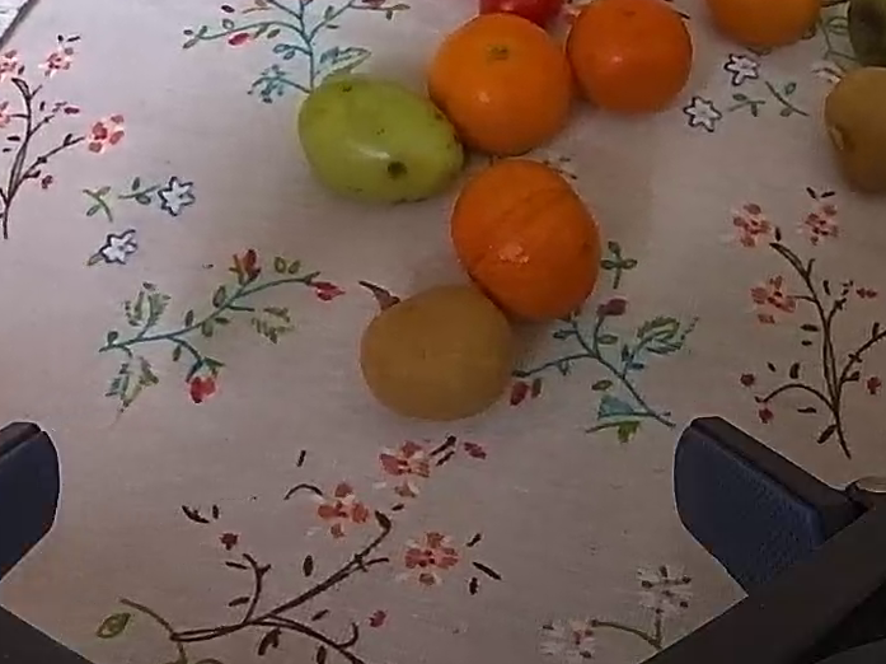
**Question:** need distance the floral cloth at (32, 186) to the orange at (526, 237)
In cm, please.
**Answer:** 12.9 cm.

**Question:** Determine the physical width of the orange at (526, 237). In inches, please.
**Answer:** 1.1 in.

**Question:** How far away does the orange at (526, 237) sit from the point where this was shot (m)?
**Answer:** 0.182 m.

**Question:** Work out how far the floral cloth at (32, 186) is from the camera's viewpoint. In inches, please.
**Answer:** 9.2 in.

